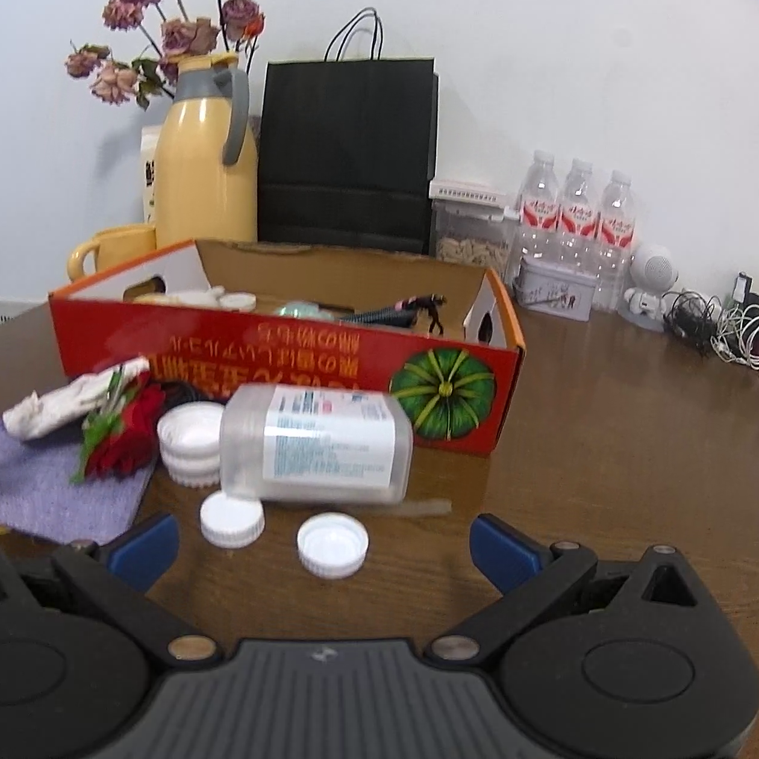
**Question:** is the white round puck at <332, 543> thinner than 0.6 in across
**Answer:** no

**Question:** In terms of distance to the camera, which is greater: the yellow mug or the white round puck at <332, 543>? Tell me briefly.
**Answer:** The yellow mug, it's more distant.

